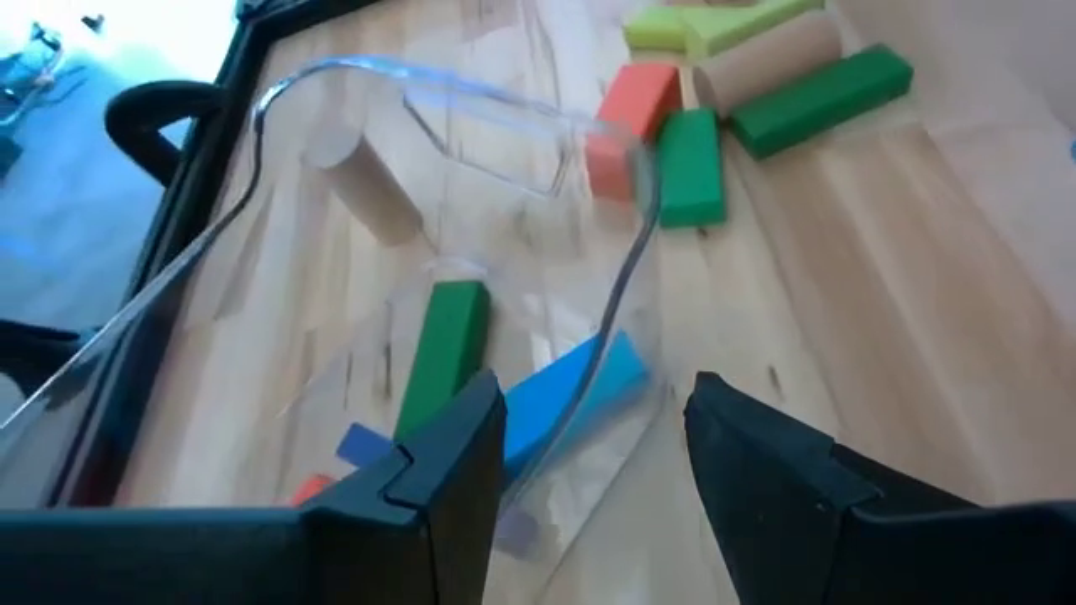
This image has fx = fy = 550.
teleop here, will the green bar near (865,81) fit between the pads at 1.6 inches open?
yes
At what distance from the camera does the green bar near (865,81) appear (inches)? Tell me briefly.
Looking through the camera, the green bar near (865,81) is about 9.4 inches away.
